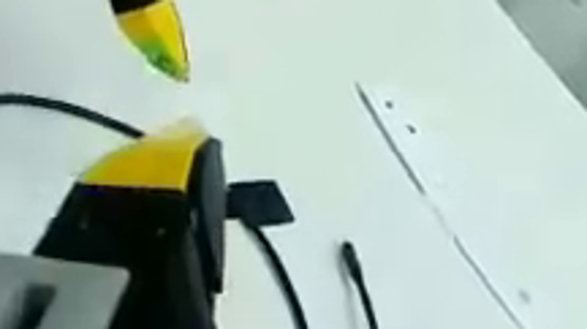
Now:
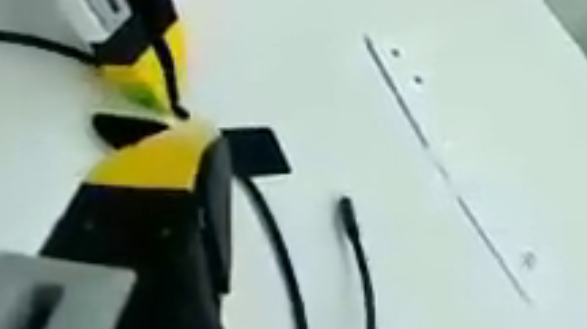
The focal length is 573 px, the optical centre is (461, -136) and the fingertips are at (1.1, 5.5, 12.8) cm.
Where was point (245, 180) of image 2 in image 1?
[253, 229]
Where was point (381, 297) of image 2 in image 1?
out of view
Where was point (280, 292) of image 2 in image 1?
out of view
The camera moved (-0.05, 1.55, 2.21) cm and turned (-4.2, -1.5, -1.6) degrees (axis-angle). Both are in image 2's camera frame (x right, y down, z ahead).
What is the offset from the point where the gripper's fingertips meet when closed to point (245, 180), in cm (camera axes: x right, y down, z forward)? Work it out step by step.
Match in image 1: (253, 229)
Lens distortion: too large to triangulate
Estimated depth ~ 27.9 cm
Right of the camera ~ -12.5 cm
Down from the camera ~ 18.3 cm
From the fingertips = (right, down, depth) - fingertips = (-12.5, 18.3, 27.9) - (1.1, 5.5, 12.8) = (-13.6, 12.8, 15.1) cm
Would closing now pinch that exact spot? no
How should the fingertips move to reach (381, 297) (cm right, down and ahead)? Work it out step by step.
Match in image 1: out of view, so can't triangulate
Estimated depth ~ 27.5 cm
Right of the camera ~ -4.8 cm
Down from the camera ~ 26.5 cm
From the fingertips = (right, down, depth) - fingertips = (-4.8, 26.5, 27.5) - (1.1, 5.5, 12.8) = (-5.9, 21.0, 14.7) cm
Would closing now pinch that exact spot? no
